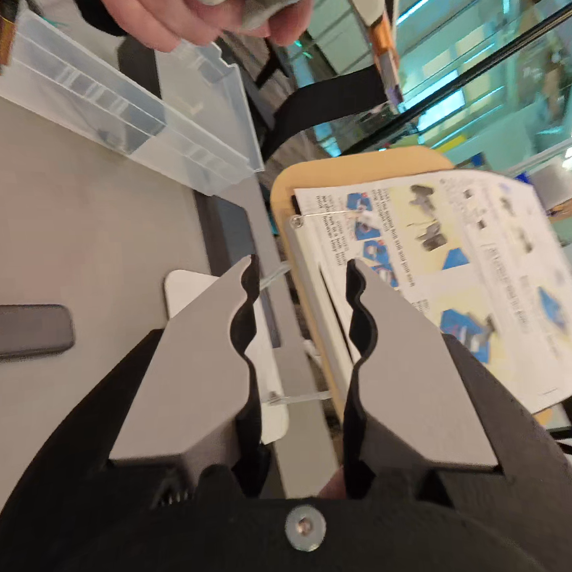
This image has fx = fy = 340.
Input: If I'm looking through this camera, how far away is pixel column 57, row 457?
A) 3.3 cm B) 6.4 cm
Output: B)
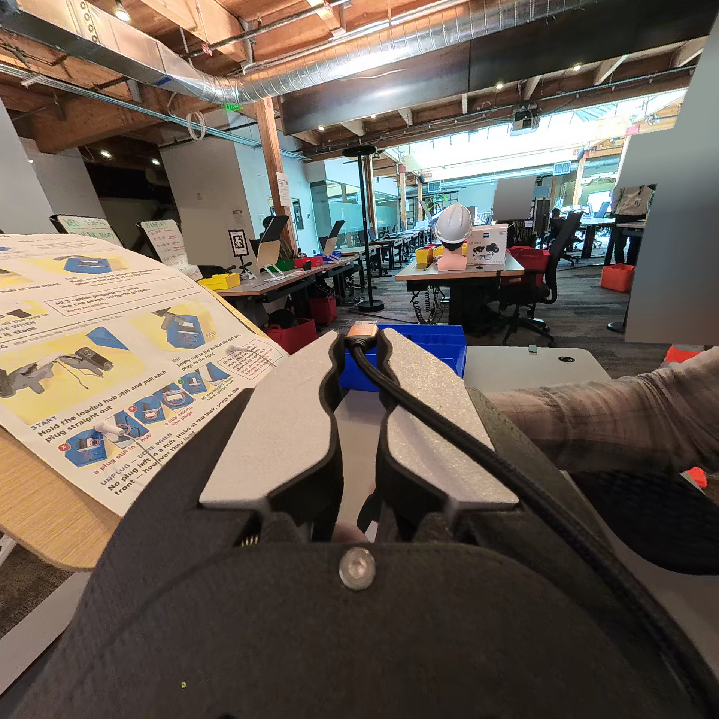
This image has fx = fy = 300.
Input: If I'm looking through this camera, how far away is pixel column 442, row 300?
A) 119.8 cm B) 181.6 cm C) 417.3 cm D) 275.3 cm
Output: C)
